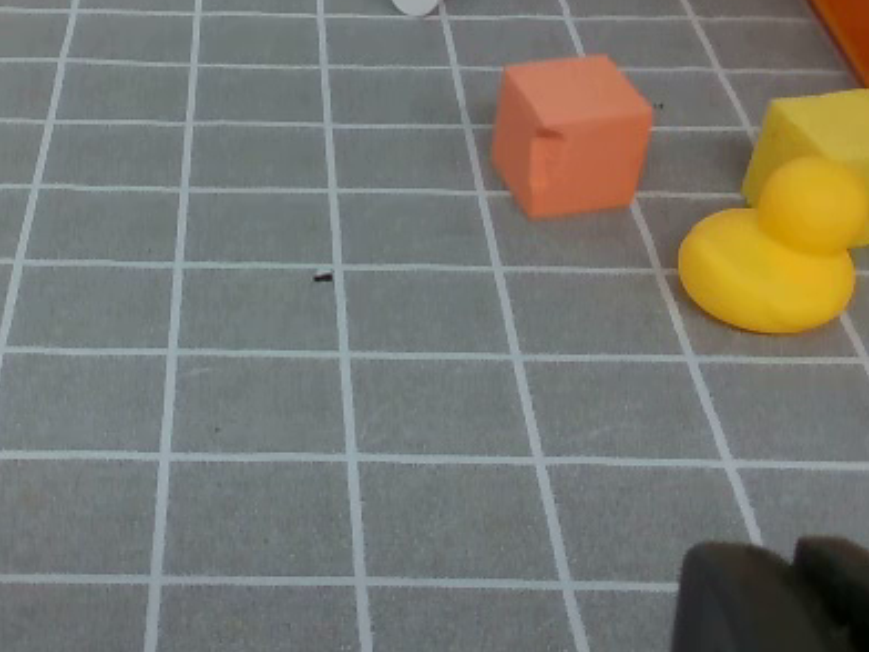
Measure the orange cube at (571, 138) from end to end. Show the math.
Actual size ≈ 5.0 cm
Edges: (571, 58), (571, 211)
Size in pixels = 211 - 58 = 153 px
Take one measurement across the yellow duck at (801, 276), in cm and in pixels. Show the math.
Actual size ≈ 3.7 cm
Edges: (756, 210), (831, 320)
Size in pixels = √((831 - 756)² + (320 - 210)²) = 133 px
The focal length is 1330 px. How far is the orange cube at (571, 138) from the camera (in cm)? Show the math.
Depth = focal length × actual size / size in pixels = 1330 × 5.0 / 153 = 43.5 cm
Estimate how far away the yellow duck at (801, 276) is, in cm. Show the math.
Depth = focal length × actual size / size in pixels = 1330 × 3.7 / 133 = 37.0 cm
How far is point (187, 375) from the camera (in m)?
0.371
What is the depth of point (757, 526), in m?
0.334
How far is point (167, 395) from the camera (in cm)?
36.5
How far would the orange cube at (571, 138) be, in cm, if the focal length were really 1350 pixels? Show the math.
Depth = focal length × actual size / size in pixels = 1350 × 5.0 / 153 = 44.1 cm
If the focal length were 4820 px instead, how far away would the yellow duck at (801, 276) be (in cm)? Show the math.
Depth = focal length × actual size / size in pixels = 4820 × 3.7 / 133 = 134.1 cm
